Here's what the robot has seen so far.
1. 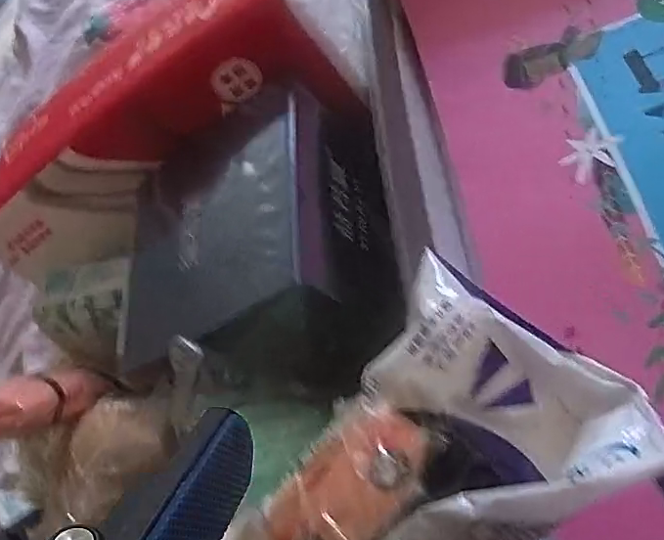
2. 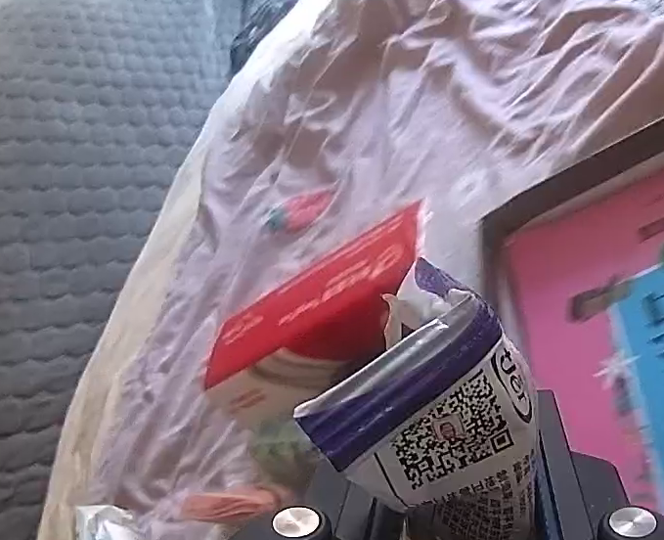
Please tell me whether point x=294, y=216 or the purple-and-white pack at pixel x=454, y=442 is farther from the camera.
Point x=294, y=216
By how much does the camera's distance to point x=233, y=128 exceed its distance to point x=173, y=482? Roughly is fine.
326 mm
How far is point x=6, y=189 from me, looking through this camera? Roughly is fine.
871 mm
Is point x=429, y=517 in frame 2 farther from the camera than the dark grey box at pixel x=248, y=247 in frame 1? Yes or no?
No
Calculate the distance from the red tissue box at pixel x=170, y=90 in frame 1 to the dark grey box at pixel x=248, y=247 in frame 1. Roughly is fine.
69 mm
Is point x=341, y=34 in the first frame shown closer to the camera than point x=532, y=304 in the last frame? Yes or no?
Yes
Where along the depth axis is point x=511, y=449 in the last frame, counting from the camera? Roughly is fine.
78 mm
